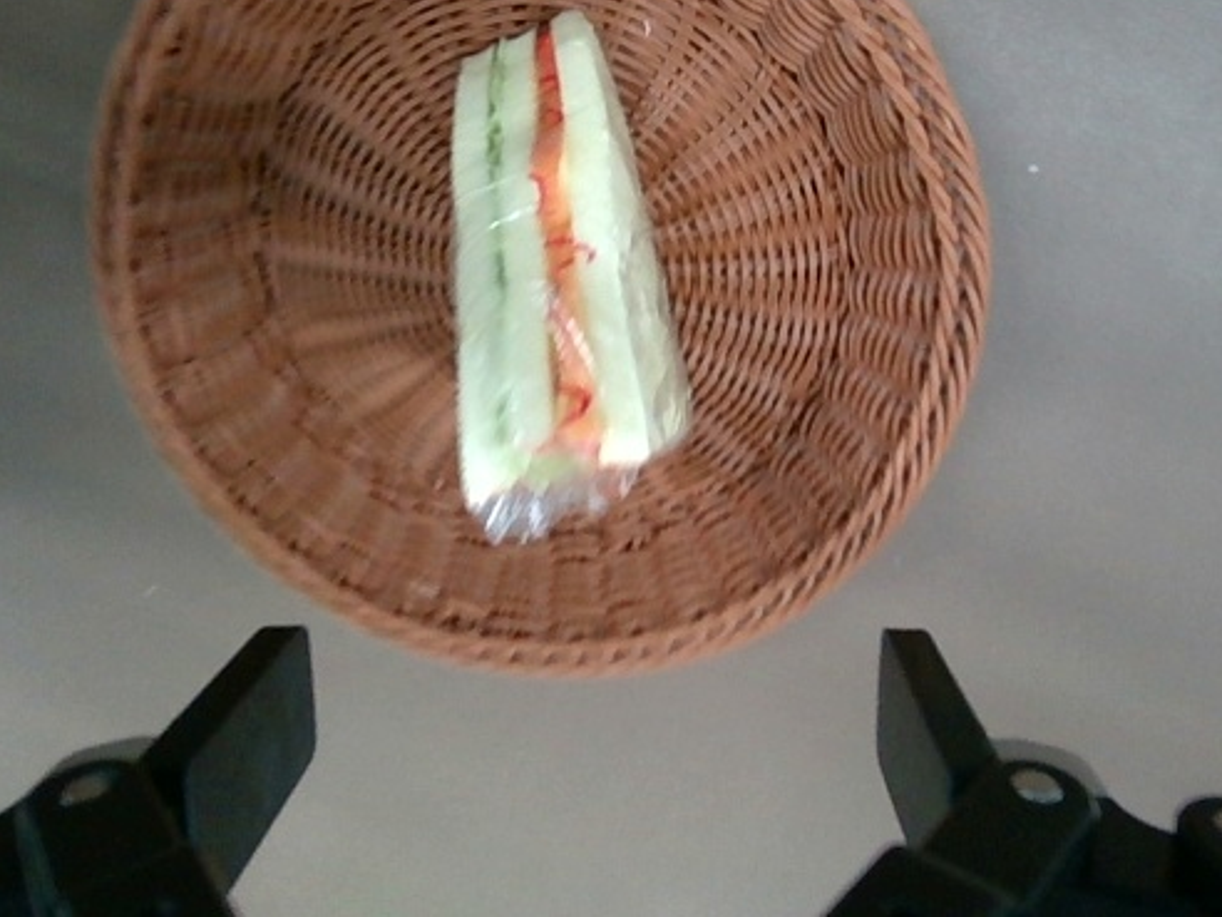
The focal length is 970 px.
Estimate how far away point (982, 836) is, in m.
0.10
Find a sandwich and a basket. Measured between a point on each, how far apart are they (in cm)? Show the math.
Sandwich: pixel (557, 282), depth ≈ 26.3 cm
Basket: pixel (249, 222), depth ≈ 35.3 cm
Difference in the image plane ≈ 12.7 cm
Depth difference = 35.3 − 26.3 = 9.0 cm
Straight-line distance = √(difference in the image plane² + depth difference²) = √(12.7² + 9.0²) = 15.6 cm
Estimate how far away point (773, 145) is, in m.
0.33
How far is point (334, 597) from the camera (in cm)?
35.3
